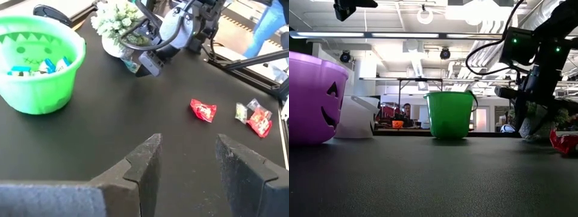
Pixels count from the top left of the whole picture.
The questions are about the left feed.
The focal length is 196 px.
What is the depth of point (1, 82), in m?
0.29
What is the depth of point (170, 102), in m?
0.52
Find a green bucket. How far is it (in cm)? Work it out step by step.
Position in the image: (31, 66)
Edge pixels: (32, 15), (32, 114)
Apparent size = 114 − 15 = 99 px
Physical size ≈ 18.6 cm
Depth = focal length × physical size ÷ apparent size = 196 × 18.6 ÷ 99 = 36.8 cm
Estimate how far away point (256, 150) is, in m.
0.52
